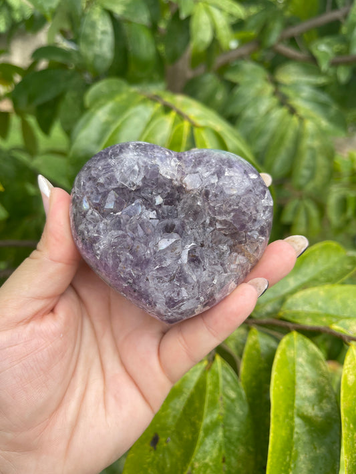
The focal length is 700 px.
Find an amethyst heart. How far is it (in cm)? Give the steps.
Location: (170, 224)
Endpoints: (72, 208), (266, 242)
Size in the image = √((266 - 72)² + (242 - 208)²) = 197 px
True size ≈ 9.0 cm
Depth = focal length × true size / size in the image = 700 × 9.0 / 197 = 32.0 cm
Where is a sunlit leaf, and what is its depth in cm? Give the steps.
Location: (308, 274)
Endpoints: (254, 313), (346, 251)
Size in the image = √((346 - 254)² + (313 - 251)²) = 111 px
True size ≈ 6.2 cm
Depth = focal length × true size / size in the image = 700 × 6.2 / 111 = 39.1 cm
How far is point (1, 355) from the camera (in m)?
0.31
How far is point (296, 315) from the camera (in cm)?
35.9
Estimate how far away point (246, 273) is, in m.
0.33
